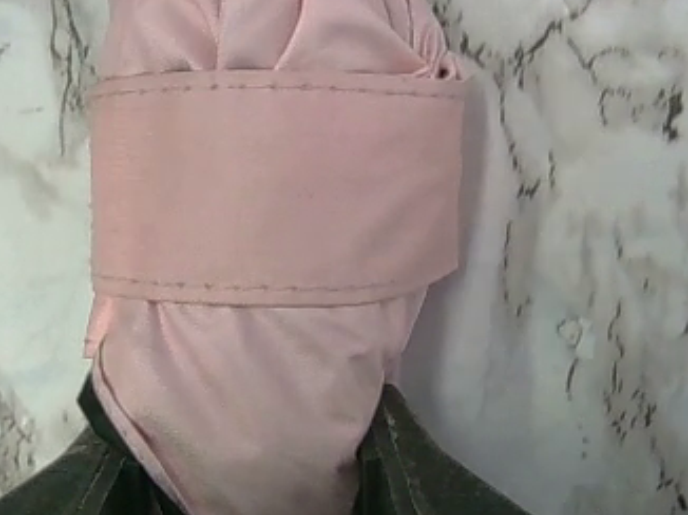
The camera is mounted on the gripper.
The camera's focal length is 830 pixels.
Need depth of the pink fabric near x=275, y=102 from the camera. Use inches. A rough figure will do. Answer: That's 4 inches.
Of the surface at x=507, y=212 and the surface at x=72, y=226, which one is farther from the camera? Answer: The surface at x=72, y=226 sits farther back.
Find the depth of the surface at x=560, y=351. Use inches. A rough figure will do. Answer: 5 inches, roughly.
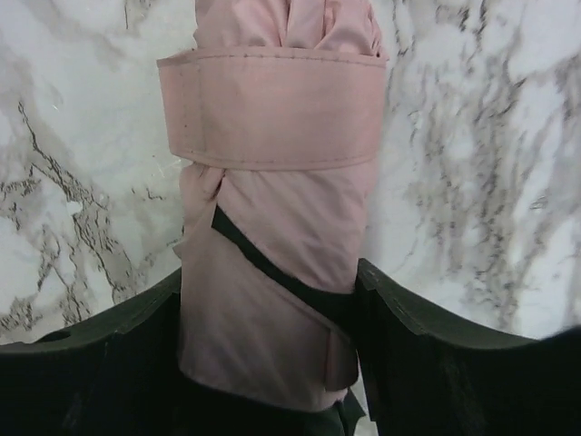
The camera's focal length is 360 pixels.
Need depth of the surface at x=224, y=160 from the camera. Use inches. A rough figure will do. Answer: That's 4 inches.
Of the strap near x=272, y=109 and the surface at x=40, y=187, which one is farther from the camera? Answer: The surface at x=40, y=187 sits farther back.
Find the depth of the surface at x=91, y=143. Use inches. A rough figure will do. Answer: 6 inches, roughly.
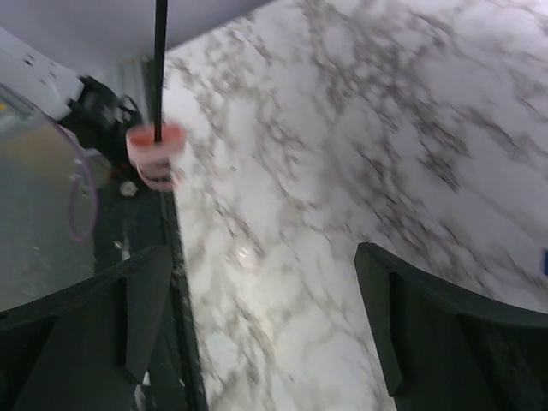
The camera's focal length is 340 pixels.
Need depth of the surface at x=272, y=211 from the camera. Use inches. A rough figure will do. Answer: That's 19 inches.
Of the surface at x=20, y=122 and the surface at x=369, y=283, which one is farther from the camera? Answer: The surface at x=20, y=122 sits farther back.
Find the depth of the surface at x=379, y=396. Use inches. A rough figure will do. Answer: 14 inches, roughly.
